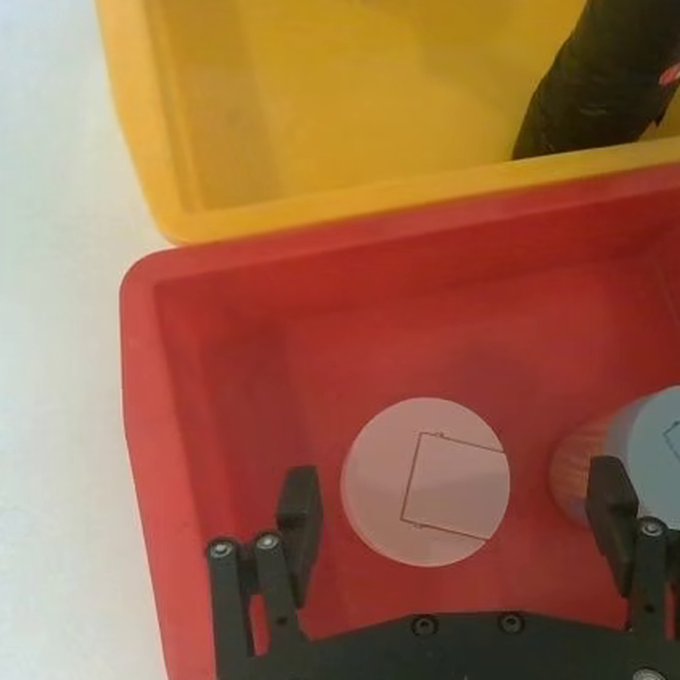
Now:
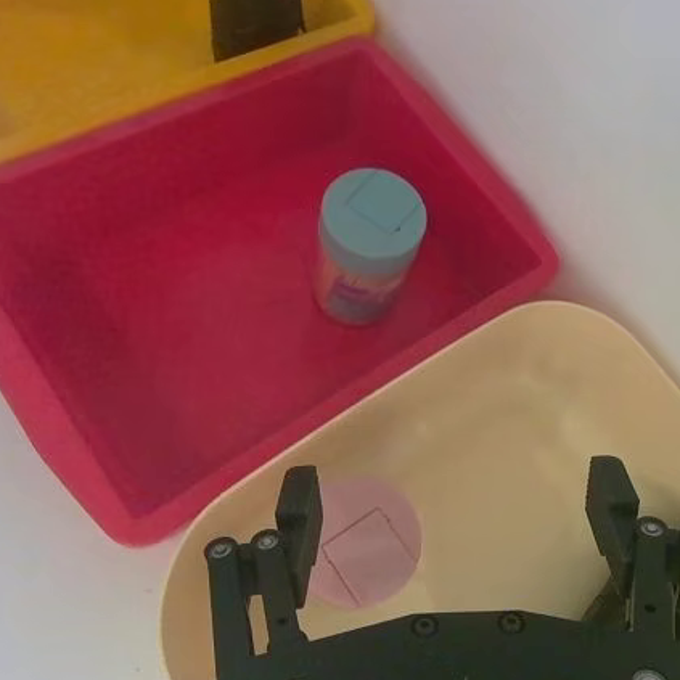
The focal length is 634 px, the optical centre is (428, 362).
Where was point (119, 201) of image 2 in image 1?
[358, 286]
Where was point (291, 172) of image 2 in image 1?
[566, 286]
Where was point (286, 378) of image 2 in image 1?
[478, 563]
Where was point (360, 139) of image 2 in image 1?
[668, 270]
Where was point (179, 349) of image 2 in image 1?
hidden
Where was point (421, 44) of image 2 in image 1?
out of view
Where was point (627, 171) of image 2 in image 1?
out of view
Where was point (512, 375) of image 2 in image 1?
out of view
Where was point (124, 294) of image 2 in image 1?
[325, 391]
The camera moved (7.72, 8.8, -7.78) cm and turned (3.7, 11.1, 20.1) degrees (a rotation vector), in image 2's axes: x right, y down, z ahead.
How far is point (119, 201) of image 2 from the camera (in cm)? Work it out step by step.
Same point in image 1: (358, 286)
Lens distortion: small
Without the rotation = (358, 286) rotated by (-3.7, -11.1, -20.1) degrees = (216, 376)
Disparity in y = 376 - 201 = 175 px
Pixels from centre = 376 - 362 = 14 px
Depth = (focal length * move down - pixels from centre * move ahead) / disparity = (634 * 8.8 - 14 * (-7.78)) / 175 = (5579.2 - (-108.92)) / 175 = 5688.12 / 175 = 32.5 cm
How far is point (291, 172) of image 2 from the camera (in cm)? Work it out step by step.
Same point in image 1: (566, 286)
Lens distortion: small
Without the rotation = (566, 286) rotated by (-3.7, -11.1, -20.1) degrees = (417, 307)
Disparity in y = 307 - 172 = 135 px
Pixels from centre = 307 - 362 = -55 px
Depth = (focal length * move down - pixels from centre * move ahead) / disparity = (634 * 8.8 - (-55) * (-7.78)) / 135 = (5579.2 - 427.9) / 135 = 5151.3 / 135 = 38.2 cm
